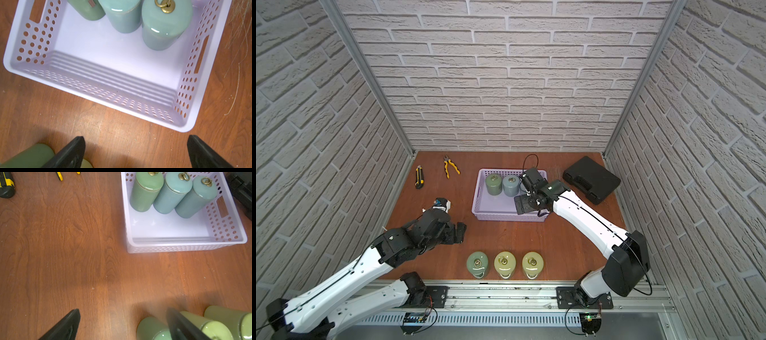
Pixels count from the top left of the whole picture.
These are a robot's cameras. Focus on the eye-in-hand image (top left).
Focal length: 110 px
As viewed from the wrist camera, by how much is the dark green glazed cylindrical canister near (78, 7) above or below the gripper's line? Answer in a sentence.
That's 11.2 cm up, gripper frame.
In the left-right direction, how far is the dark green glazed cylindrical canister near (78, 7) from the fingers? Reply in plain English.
For the dark green glazed cylindrical canister near (78, 7): 11.5 cm to the left.
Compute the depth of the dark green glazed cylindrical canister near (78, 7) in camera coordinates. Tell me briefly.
21.0 cm, roughly.
